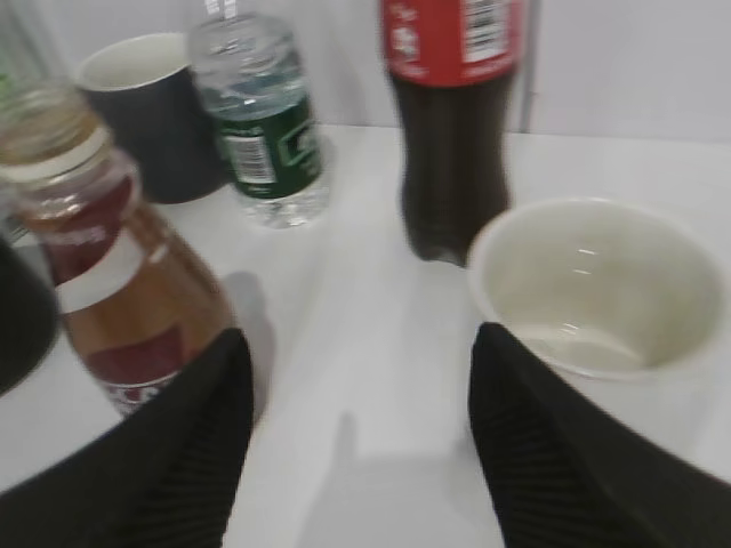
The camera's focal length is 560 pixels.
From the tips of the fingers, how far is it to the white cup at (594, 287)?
14.1 cm
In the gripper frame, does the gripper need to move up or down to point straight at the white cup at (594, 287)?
down
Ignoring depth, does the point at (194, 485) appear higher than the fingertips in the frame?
no
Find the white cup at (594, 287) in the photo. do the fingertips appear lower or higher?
lower
